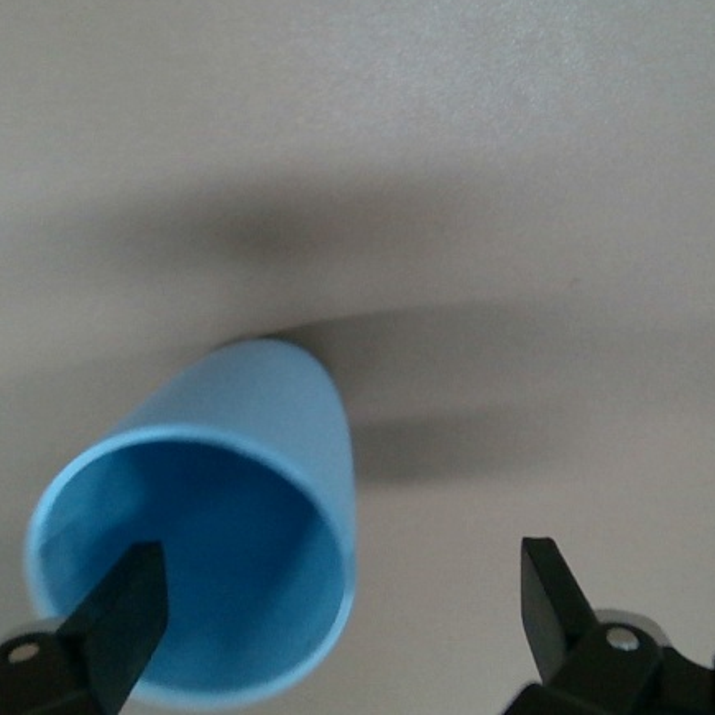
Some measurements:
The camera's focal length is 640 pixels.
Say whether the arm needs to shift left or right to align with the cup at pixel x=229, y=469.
left

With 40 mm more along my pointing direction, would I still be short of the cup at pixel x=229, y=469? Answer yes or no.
yes

